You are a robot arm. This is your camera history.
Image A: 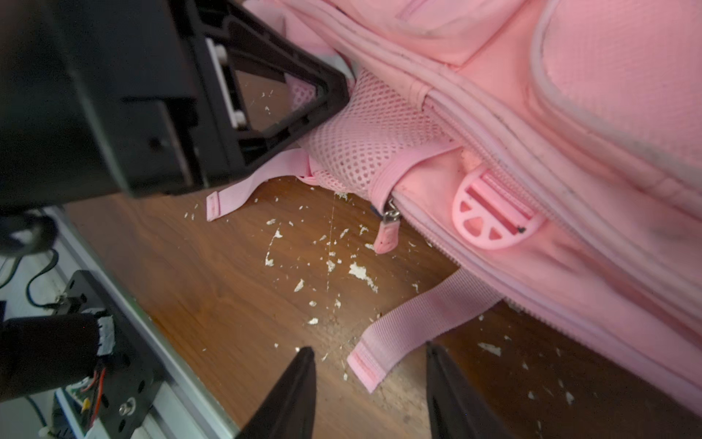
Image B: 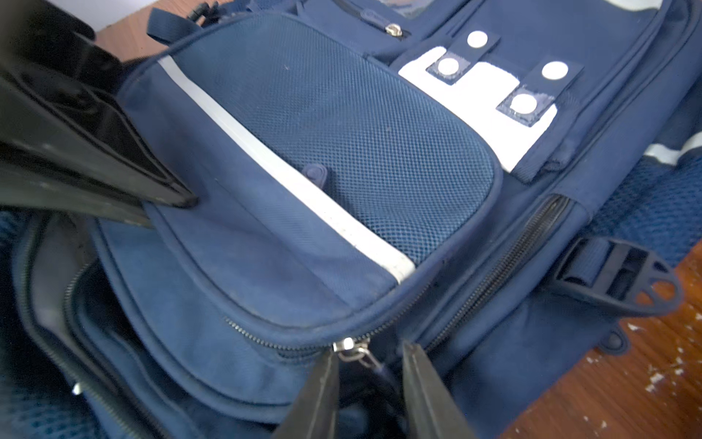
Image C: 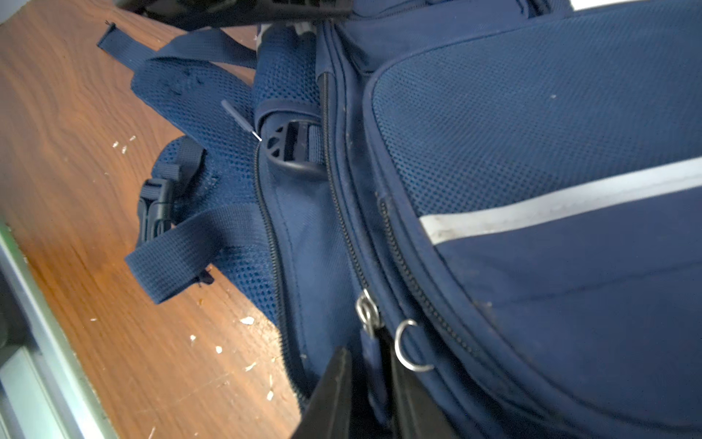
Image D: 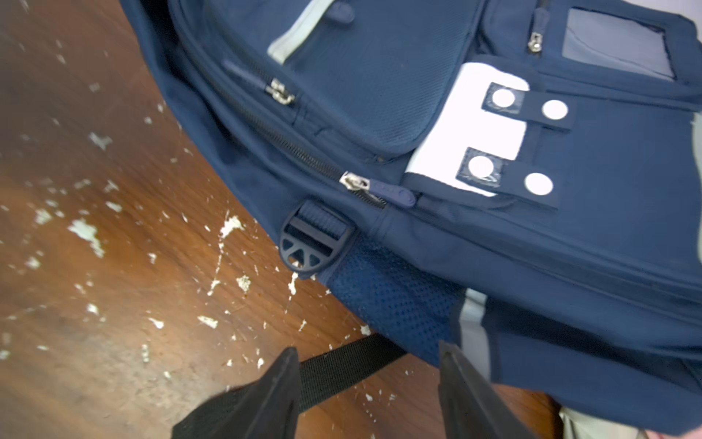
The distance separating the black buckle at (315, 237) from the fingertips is 7 centimeters.
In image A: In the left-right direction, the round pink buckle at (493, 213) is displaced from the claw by 6 centimeters to the right.
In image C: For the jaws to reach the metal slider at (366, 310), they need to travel 0 centimeters to the right, 2 centimeters up and 0 centimeters forward.
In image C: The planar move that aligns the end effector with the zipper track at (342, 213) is 0 centimeters to the left and 5 centimeters up.
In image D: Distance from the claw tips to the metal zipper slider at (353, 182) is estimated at 9 centimeters.
